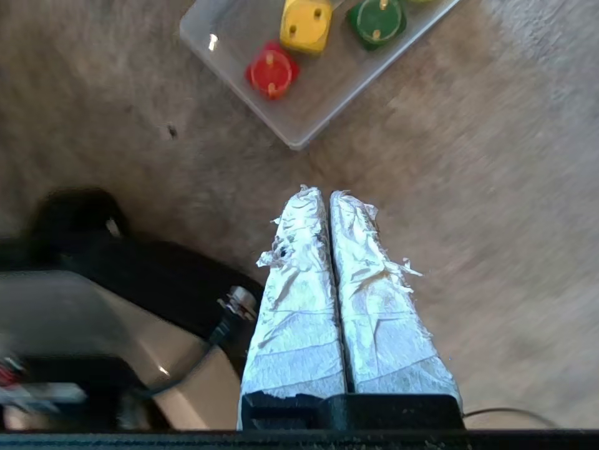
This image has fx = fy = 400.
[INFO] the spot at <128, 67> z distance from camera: 506 mm
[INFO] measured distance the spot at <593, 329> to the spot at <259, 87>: 654 mm
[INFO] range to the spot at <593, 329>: 660 mm
